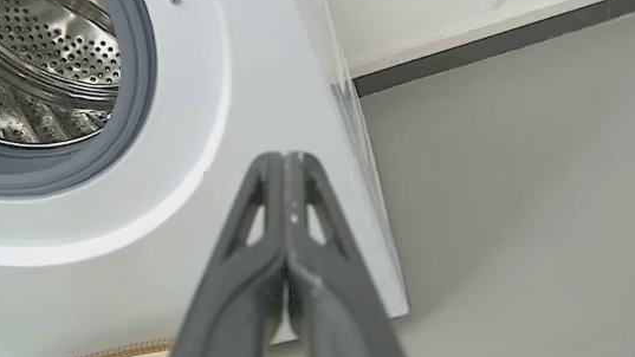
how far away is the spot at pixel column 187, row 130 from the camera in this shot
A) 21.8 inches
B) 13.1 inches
A

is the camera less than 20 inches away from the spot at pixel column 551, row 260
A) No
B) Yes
A

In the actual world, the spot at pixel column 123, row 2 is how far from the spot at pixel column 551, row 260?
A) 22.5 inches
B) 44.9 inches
A

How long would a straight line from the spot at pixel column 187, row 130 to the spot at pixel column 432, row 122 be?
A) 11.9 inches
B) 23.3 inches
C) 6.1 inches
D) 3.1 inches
B

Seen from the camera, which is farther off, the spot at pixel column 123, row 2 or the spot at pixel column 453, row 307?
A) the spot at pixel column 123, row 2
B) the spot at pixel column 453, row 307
B

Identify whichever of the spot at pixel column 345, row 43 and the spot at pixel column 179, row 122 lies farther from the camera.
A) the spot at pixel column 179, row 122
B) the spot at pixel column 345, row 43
B

